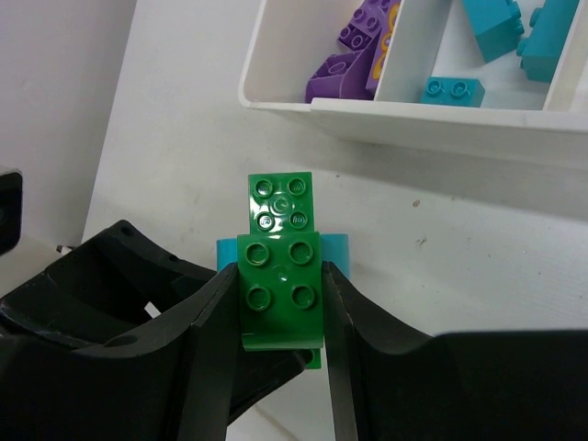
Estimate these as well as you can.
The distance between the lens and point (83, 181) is six hundred thirty-eight millimetres.
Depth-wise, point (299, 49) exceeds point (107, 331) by one hundred sixteen millimetres.
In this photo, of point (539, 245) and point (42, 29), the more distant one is point (42, 29).
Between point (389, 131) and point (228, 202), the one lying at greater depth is point (228, 202).
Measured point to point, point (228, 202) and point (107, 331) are two hundred thirty-eight millimetres apart.
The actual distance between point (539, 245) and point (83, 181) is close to six hundred eighty millimetres.
